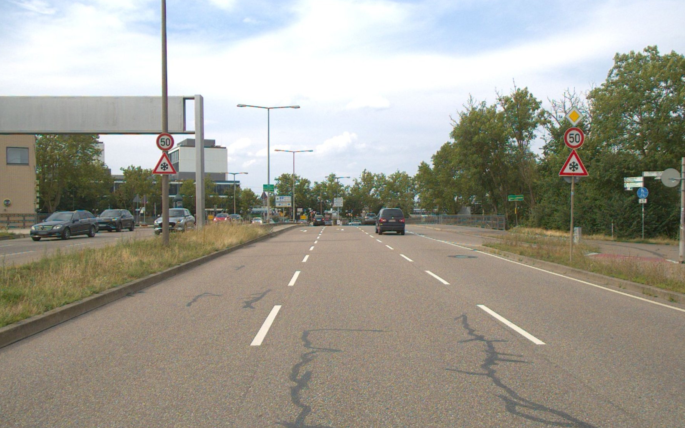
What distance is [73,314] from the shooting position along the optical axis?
30.4ft

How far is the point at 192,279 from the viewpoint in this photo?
1476cm

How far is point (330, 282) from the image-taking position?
44.4ft

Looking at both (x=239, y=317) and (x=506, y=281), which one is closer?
(x=239, y=317)

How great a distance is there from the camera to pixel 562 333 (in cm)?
781

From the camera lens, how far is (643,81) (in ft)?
107

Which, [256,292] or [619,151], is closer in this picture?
[256,292]

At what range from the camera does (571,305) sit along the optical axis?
1025cm

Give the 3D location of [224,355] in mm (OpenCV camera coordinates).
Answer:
(-1275, 1454, 6722)

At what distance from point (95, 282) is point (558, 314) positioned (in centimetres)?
826

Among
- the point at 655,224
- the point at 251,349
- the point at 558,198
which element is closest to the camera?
the point at 251,349

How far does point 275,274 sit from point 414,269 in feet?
12.0

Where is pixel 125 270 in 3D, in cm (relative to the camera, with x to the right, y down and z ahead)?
(-473, 117, 1359)

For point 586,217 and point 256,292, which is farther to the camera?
point 586,217

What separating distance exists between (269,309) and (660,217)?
32027 millimetres

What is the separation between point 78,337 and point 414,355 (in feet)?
13.7

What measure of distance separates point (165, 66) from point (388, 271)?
36.2 ft

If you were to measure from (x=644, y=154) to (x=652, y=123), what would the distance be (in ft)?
19.5

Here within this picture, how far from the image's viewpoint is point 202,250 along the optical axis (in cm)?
2107

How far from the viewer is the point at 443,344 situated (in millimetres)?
7197

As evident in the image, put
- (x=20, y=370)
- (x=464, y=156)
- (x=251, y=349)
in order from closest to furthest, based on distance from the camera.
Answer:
(x=20, y=370)
(x=251, y=349)
(x=464, y=156)

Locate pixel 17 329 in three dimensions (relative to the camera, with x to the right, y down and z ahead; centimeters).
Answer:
(-395, 134, 761)

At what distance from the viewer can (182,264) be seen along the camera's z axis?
17.1 m
